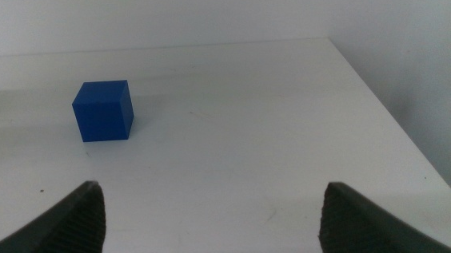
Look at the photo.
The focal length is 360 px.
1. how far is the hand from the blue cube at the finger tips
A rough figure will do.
29 centimeters
